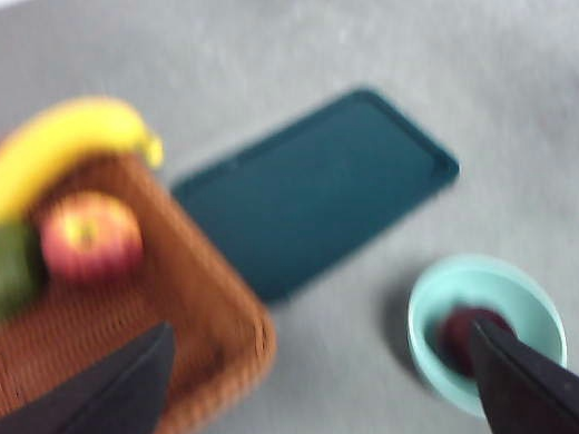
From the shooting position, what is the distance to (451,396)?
0.397 m

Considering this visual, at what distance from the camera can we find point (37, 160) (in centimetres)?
41.1

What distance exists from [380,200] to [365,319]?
0.124 m

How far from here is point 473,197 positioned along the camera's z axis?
50.9cm

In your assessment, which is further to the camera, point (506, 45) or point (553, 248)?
point (506, 45)

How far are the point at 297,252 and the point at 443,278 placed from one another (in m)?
0.131

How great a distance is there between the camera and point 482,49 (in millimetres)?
636

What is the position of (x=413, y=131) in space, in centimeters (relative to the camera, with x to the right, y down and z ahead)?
(13.5, -9.3, 54.3)

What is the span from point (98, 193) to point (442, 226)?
1.058 ft

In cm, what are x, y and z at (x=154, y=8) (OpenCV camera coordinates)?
(-16.8, -26.0, 64.4)

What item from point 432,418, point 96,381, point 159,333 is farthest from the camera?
point 432,418

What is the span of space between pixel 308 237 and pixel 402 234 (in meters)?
0.091

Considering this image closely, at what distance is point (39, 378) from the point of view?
38.7cm

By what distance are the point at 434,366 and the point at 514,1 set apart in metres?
0.554

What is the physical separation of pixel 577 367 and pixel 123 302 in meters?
0.384

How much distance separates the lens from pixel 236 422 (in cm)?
38.5

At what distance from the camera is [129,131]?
0.402 m

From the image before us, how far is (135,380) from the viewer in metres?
0.104

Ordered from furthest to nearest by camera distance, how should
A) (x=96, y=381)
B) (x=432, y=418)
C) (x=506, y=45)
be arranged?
(x=506, y=45) → (x=432, y=418) → (x=96, y=381)

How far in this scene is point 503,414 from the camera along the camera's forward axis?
0.101m

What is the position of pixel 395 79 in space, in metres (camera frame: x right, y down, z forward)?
(0.127, -0.165, 0.597)

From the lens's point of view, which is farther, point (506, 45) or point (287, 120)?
point (506, 45)
